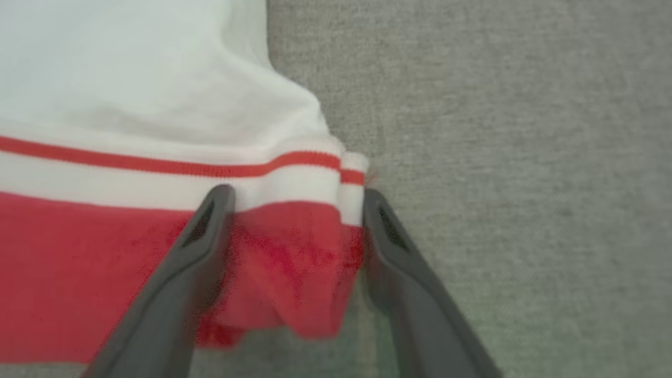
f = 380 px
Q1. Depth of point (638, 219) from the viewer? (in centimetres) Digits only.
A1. 10.0

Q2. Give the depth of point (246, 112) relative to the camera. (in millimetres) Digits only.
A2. 96

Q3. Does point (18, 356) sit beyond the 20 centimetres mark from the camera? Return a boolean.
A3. false

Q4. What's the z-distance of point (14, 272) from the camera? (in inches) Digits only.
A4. 3.5

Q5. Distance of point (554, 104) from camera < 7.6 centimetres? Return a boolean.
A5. false

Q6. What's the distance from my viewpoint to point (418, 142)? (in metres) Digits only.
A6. 0.105

